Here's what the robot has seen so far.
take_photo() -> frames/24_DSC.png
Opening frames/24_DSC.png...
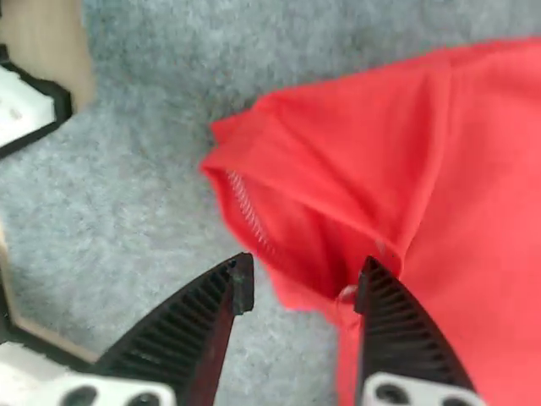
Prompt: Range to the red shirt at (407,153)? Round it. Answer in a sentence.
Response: It's 6in away.

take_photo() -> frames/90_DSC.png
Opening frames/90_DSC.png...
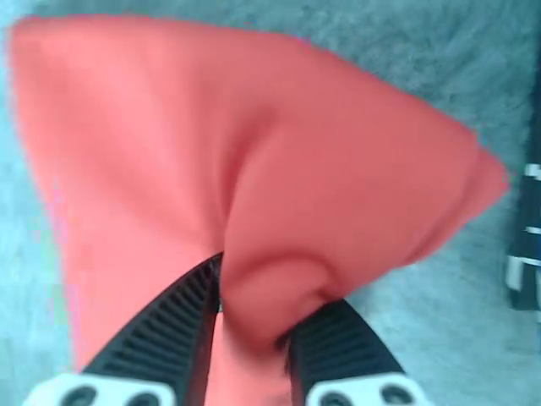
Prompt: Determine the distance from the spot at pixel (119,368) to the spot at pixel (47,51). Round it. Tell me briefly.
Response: About 4in apart.

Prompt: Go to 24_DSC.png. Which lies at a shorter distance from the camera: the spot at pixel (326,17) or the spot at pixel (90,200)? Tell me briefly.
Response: Closer: the spot at pixel (326,17)

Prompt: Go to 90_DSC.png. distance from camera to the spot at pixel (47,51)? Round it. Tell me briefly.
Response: Maybe 5in.

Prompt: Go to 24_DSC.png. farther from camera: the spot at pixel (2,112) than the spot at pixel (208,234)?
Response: No

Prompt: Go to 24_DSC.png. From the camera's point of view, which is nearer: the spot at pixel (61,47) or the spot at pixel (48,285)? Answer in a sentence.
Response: It's the spot at pixel (61,47).

